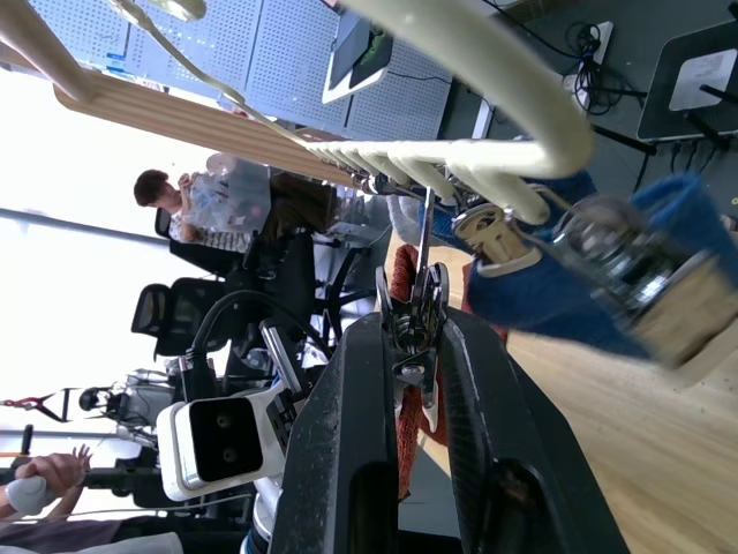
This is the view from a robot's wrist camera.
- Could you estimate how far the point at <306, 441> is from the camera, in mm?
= 65
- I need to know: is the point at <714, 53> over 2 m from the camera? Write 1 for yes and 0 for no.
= 0
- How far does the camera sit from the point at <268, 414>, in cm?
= 24.2
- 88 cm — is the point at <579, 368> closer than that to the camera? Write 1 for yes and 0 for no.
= 1
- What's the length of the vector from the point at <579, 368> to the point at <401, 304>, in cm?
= 36.0
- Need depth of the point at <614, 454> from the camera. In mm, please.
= 367
